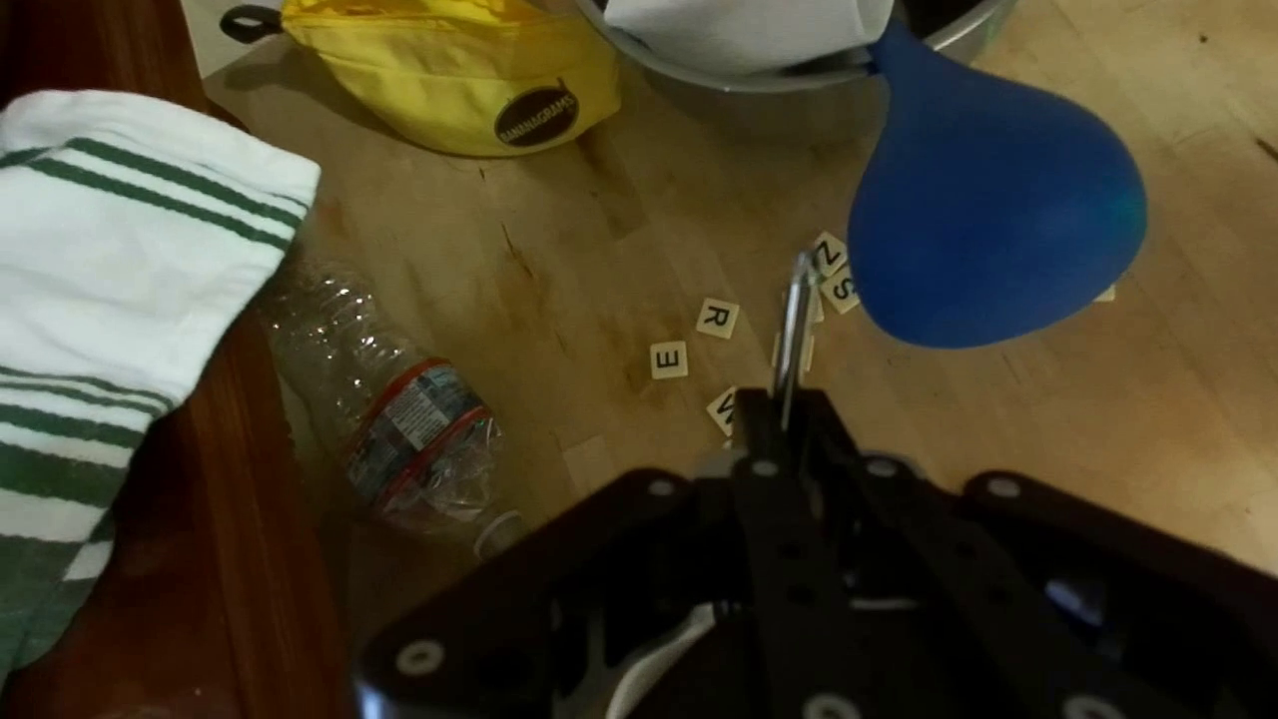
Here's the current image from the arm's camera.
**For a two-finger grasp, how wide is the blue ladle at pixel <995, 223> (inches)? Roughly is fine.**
The blue ladle at pixel <995, 223>: about 3 in.

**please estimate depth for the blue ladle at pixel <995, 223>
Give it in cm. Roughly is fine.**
It's 21 cm away.

